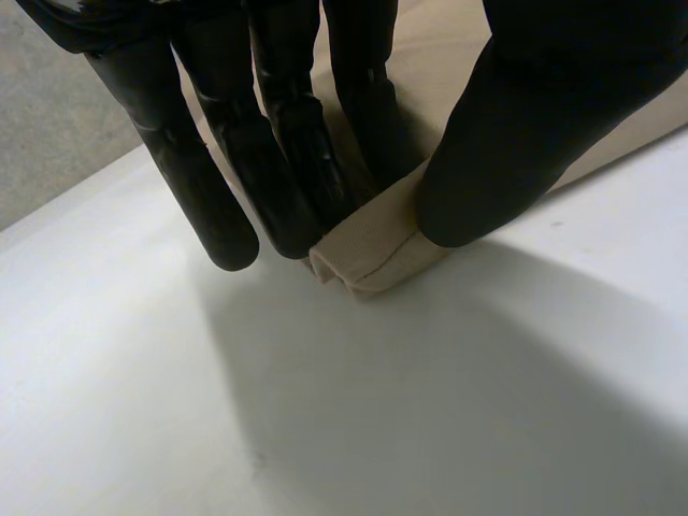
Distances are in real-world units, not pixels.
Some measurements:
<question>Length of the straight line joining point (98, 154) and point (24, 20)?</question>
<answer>About 15.6 cm apart.</answer>
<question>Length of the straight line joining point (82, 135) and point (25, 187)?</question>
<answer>About 9.6 cm apart.</answer>
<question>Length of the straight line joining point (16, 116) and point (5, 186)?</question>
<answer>About 8.7 cm apart.</answer>
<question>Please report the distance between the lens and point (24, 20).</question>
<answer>47.1 cm, roughly.</answer>
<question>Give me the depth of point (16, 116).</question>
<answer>It's 49.9 cm away.</answer>
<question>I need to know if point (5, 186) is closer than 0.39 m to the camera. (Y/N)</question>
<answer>N.</answer>
